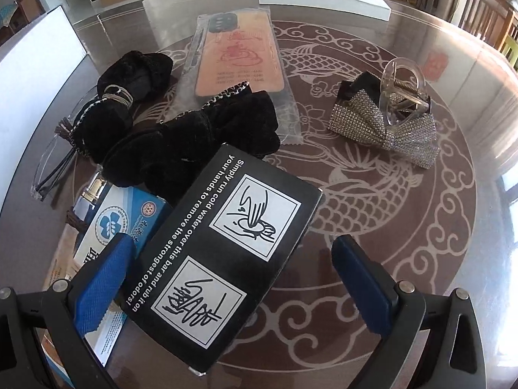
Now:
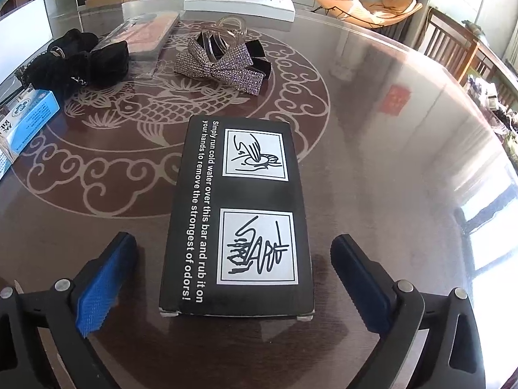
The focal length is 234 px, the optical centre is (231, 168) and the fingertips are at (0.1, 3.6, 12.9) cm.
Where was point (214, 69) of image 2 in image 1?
[398, 143]
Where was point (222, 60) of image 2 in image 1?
[406, 130]
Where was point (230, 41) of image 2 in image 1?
[413, 101]
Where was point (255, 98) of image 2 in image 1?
[428, 174]
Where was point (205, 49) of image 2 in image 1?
[381, 109]
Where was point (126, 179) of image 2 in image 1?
[339, 322]
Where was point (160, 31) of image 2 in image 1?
[268, 49]
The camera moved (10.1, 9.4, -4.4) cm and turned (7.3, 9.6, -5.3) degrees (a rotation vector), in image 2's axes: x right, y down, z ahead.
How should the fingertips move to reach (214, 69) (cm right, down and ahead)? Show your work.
Same point in image 1: (398, 143)
Lens distortion: too large to triangulate
Depth ≈ 18.8 cm
Right of the camera ≈ -1.4 cm
Down from the camera ≈ -8.4 cm
From the fingertips = (right, down, depth) - fingertips = (-1.4, -8.4, 18.8) - (0.1, 3.6, 12.9) = (-1.5, -12.0, 5.9) cm
Between the fingers? no
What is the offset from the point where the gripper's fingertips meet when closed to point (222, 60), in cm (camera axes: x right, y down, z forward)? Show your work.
Same point in image 1: (406, 130)
Lens distortion: too large to triangulate
Depth ≈ 18.2 cm
Right of the camera ≈ -0.8 cm
Down from the camera ≈ -9.0 cm
From the fingertips = (right, down, depth) - fingertips = (-0.8, -9.0, 18.2) - (0.1, 3.6, 12.9) = (-0.9, -12.6, 5.3) cm
Between the fingers? no
